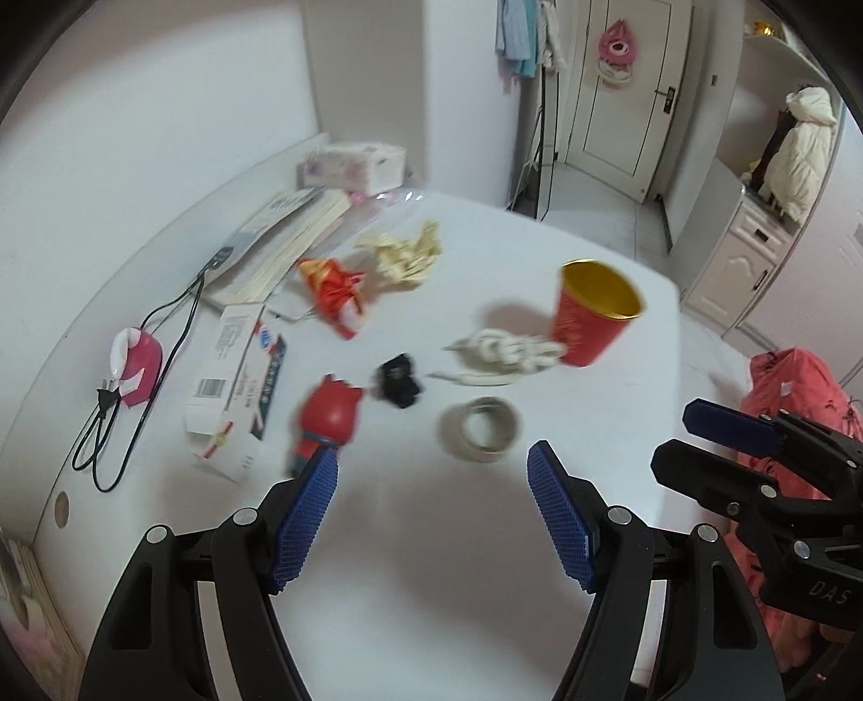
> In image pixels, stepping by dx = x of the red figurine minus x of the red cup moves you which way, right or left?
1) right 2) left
2) left
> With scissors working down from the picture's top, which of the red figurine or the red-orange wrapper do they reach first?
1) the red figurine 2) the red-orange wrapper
2) the red-orange wrapper
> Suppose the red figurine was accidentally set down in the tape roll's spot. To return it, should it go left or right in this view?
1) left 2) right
1) left
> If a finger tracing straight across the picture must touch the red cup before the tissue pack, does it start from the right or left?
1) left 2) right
2) right
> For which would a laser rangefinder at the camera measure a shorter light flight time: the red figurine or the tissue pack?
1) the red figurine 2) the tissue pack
1) the red figurine
